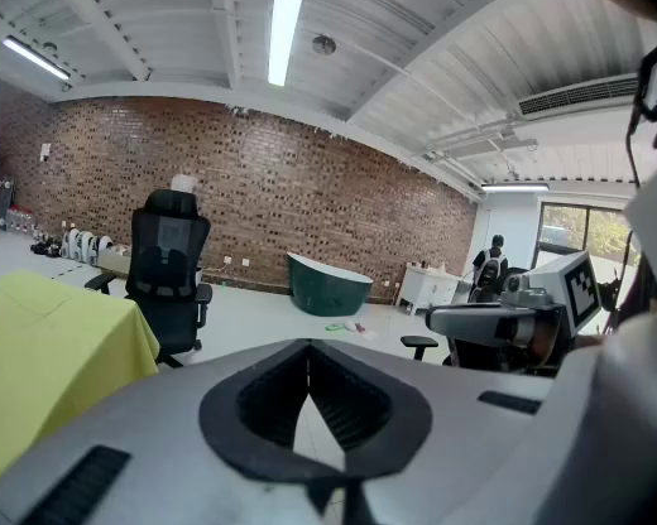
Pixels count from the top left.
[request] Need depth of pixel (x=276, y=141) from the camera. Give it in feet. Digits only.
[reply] 7.3
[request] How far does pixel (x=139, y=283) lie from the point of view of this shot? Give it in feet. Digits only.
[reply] 2.8
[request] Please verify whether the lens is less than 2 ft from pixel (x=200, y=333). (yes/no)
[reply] no
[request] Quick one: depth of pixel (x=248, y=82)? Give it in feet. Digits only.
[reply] 6.0
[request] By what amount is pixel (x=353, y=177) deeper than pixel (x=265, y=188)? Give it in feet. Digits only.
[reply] 1.2
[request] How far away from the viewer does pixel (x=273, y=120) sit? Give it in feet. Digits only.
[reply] 7.0
